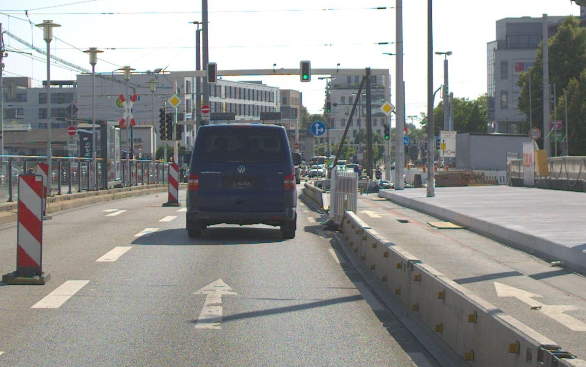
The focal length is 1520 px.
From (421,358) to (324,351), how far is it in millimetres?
766

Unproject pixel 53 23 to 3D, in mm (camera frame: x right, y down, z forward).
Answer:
(-6196, -4101, 39126)

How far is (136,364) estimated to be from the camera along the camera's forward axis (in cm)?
1068

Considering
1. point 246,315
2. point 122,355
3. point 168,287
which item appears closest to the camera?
point 122,355

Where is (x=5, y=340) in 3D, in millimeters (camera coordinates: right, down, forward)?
(-2245, 1213, 11793)

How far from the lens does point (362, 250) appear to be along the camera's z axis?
2213cm

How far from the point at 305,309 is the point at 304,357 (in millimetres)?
3305

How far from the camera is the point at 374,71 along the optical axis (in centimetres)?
7596

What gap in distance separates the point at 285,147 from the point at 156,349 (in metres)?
13.4

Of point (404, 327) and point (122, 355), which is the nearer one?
point (122, 355)

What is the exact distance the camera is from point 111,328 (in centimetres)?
1285

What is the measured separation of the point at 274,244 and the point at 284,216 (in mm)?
597

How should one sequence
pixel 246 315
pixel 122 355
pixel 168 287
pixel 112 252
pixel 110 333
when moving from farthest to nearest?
pixel 112 252
pixel 168 287
pixel 246 315
pixel 110 333
pixel 122 355

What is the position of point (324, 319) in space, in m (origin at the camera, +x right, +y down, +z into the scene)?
(0.28, 1.20, 13.53)

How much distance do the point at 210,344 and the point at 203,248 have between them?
11110 mm

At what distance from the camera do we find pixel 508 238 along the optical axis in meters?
27.6

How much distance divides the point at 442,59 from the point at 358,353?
35371mm

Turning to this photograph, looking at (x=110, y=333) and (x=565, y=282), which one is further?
(x=565, y=282)

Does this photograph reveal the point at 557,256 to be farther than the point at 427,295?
Yes

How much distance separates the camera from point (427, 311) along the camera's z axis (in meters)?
12.7

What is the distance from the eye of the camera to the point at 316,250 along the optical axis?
22.7 metres

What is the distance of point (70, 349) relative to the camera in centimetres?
1140

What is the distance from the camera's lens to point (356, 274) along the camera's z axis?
1857 centimetres
